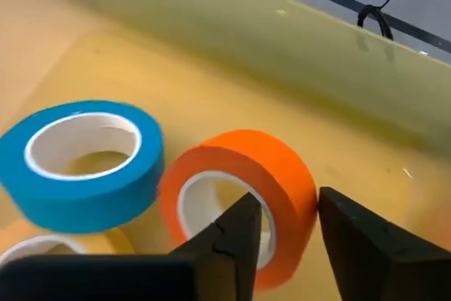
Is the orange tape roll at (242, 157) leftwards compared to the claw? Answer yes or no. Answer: yes
